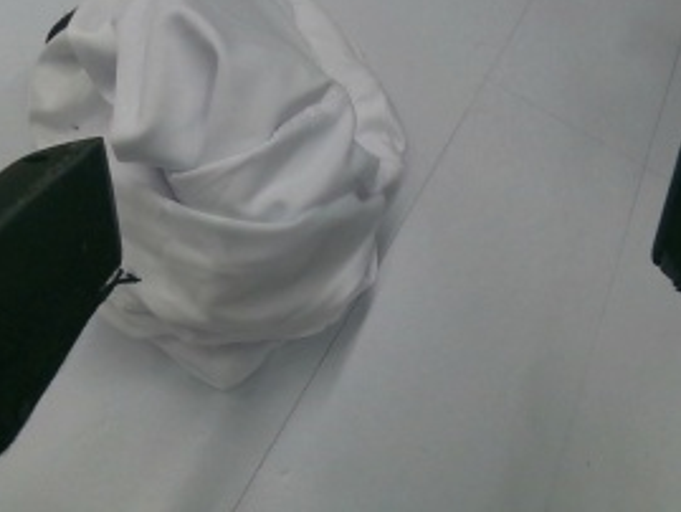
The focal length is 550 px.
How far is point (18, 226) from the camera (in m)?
0.065
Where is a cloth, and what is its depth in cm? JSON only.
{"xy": [234, 181], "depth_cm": 13.5}
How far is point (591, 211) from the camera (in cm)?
25.9
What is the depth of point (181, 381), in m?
0.186
